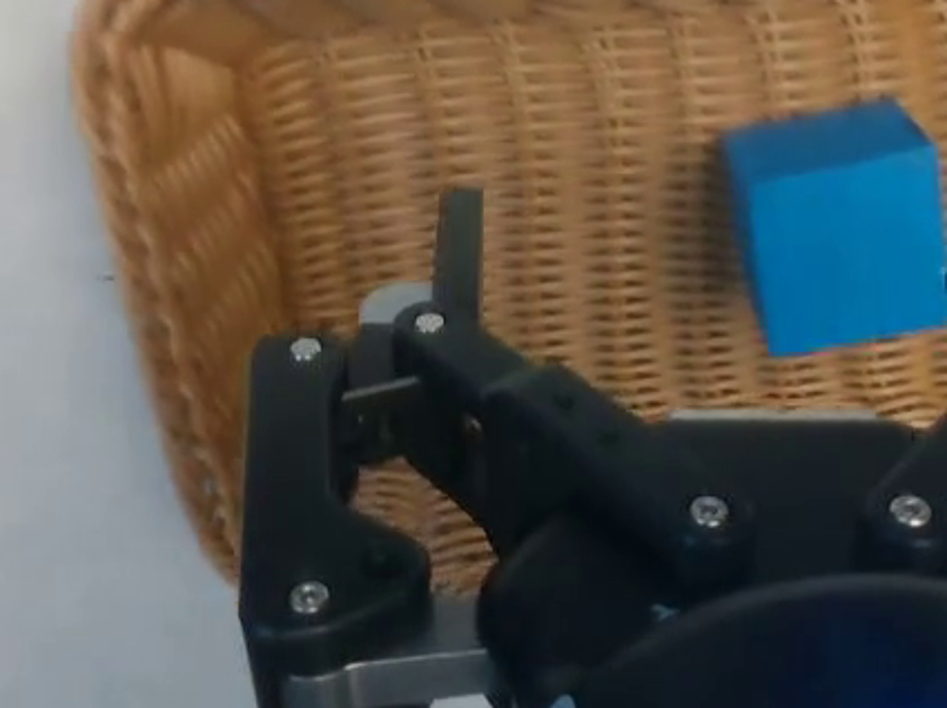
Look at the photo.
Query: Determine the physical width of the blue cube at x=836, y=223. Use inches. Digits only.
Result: 2.0
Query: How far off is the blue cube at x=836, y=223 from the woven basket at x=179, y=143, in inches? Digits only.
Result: 6.8
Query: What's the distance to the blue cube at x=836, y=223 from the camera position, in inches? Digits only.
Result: 13.9
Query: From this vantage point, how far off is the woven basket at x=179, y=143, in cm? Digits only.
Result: 35.7
